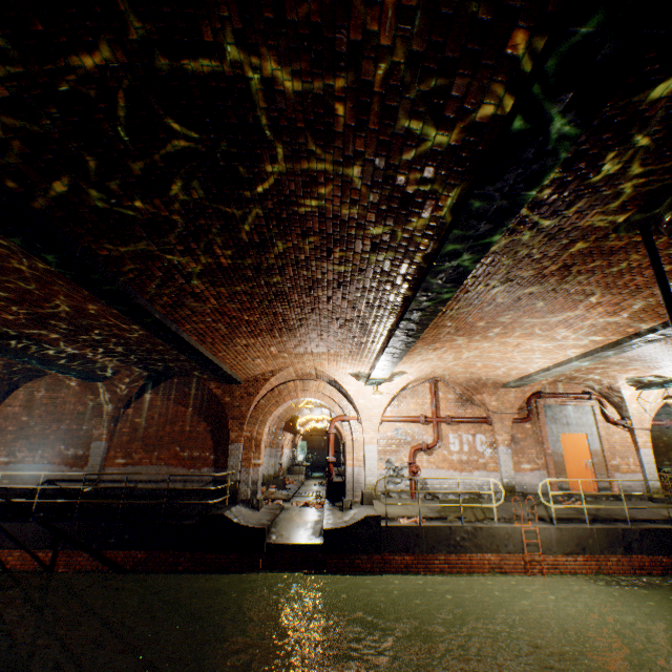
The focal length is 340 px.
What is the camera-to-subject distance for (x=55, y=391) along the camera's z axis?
43.0 feet

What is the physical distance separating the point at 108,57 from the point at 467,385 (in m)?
13.0

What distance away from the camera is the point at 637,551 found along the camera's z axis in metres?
9.72

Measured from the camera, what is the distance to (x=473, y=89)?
2.41 m

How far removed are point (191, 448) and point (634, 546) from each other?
569 inches

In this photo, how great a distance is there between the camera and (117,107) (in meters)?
2.80

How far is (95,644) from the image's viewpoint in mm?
8828

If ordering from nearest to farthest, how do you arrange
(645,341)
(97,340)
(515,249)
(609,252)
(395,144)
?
(395,144) < (515,249) < (609,252) < (645,341) < (97,340)

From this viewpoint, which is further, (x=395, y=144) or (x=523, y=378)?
(x=523, y=378)

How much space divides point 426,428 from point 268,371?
6431 millimetres

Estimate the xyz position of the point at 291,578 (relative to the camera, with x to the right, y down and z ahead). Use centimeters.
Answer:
(-127, 688, 955)

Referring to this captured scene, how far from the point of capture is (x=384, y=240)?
169 inches

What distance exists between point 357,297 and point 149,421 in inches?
429

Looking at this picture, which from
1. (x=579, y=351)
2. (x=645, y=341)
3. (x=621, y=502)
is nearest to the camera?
(x=645, y=341)

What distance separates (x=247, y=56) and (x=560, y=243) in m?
4.22

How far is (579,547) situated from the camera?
9719 mm

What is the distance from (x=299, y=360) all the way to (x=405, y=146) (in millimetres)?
8443

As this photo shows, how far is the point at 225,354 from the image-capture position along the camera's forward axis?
30.2ft

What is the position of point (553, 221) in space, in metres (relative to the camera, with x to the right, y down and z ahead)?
(2.53, -1.34, 3.91)

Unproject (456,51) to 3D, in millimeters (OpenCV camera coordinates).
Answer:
(795, -1879, 2223)

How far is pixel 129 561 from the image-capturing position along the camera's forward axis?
944cm

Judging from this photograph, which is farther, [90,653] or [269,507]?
[269,507]

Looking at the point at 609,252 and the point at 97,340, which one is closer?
the point at 609,252
